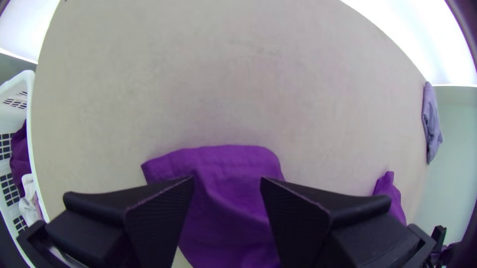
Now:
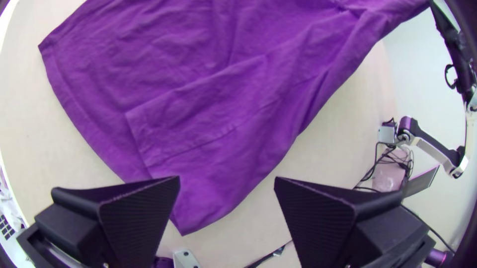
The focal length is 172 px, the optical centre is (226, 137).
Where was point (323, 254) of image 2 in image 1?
on the gripper
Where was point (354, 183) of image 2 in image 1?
out of view
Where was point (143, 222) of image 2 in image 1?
on the gripper
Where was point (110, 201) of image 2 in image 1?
on the gripper
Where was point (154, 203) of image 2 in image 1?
on the gripper
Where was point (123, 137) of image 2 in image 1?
out of view
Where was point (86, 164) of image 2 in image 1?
out of view
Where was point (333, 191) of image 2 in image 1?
on the gripper
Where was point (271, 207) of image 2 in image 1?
out of view
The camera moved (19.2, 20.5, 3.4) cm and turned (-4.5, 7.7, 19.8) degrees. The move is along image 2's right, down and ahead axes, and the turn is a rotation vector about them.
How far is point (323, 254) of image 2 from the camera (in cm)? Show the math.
Match in image 1: it moves with the camera, so can't triangulate
Estimated depth: about 5.2 cm
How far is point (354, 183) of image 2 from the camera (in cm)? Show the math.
Match in image 1: out of view, so can't triangulate
Estimated depth: about 34.6 cm
